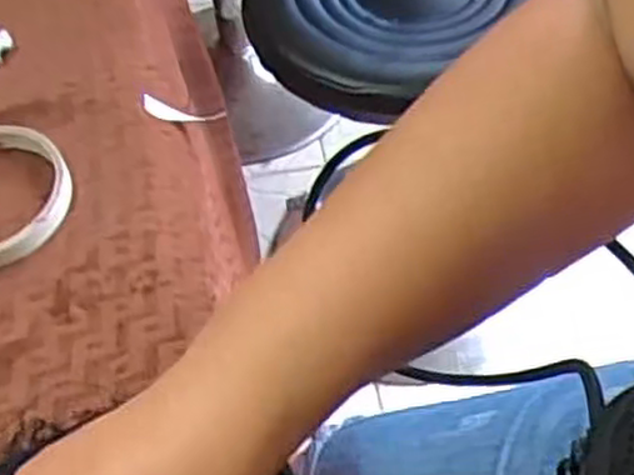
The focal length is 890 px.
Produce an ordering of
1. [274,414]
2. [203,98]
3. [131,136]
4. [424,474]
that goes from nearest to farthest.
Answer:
[274,414], [131,136], [424,474], [203,98]

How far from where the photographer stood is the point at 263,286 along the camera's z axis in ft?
0.925

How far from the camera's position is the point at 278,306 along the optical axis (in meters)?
0.277

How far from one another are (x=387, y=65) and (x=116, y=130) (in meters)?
0.382

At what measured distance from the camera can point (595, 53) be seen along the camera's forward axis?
29.7cm

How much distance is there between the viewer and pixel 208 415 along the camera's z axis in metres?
0.266

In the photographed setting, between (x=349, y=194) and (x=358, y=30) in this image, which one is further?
(x=358, y=30)

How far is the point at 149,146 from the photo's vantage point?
1.488ft

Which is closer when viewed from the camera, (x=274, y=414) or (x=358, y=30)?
(x=274, y=414)

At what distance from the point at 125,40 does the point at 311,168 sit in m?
0.864

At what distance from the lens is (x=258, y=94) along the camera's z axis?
4.761ft

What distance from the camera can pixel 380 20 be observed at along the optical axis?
2.697 feet

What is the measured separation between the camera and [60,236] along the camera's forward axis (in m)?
0.419

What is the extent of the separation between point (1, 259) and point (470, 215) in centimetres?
23.3

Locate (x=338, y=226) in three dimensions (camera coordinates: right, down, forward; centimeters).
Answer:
(0.7, -0.3, 28.8)

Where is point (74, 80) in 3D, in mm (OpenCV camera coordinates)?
(-131, -84, 475)

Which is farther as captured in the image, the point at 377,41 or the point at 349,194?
the point at 377,41

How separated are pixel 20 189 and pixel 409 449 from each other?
268mm

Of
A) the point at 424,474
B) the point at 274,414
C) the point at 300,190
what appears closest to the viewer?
the point at 274,414

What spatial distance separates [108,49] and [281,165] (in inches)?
33.82

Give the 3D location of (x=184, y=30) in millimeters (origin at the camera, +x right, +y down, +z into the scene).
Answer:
(-146, -227, 971)

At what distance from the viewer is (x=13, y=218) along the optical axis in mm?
433

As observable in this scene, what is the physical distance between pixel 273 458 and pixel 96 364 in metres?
0.136
